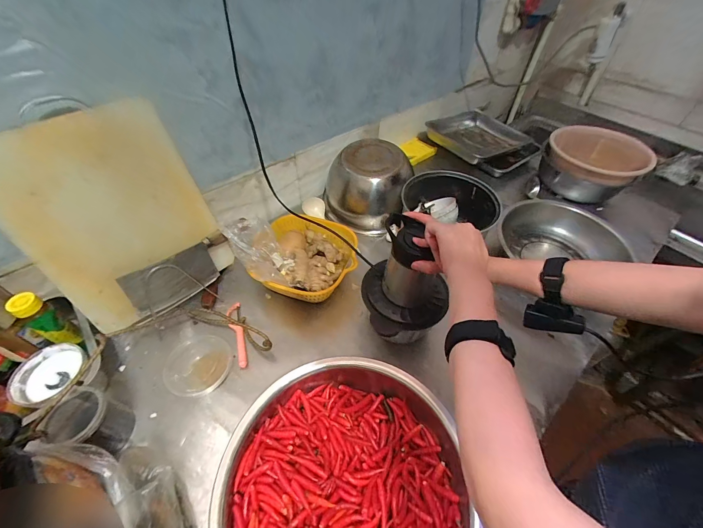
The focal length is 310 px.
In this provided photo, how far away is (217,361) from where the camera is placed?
0.567 m

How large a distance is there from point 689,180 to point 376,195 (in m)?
0.835

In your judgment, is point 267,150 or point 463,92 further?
point 463,92

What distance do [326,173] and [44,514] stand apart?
0.744m

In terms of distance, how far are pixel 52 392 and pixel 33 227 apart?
0.841 ft

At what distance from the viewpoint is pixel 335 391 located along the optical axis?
1.618ft

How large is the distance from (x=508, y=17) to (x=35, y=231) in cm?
92.0

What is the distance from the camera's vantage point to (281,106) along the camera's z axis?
2.224ft

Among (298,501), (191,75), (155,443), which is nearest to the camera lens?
(298,501)

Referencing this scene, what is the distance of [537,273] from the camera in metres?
0.407

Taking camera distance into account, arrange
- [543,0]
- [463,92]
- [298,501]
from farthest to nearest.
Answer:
1. [463,92]
2. [543,0]
3. [298,501]

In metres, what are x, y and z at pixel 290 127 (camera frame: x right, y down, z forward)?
(-0.140, -0.314, 0.707)

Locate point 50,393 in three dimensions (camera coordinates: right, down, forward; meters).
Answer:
(-0.469, 0.202, 0.480)

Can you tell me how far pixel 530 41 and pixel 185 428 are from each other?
1.074m

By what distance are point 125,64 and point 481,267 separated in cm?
61.6

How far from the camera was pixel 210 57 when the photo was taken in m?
0.546

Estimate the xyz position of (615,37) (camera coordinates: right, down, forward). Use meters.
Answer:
(0.576, -0.495, 0.673)

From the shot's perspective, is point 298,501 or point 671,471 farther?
point 298,501

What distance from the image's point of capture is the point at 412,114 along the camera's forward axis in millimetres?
808

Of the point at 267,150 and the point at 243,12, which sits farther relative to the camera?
the point at 267,150

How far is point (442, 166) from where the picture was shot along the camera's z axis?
2.728ft

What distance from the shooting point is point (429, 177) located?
0.705 metres

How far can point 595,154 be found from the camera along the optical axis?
74.4 centimetres
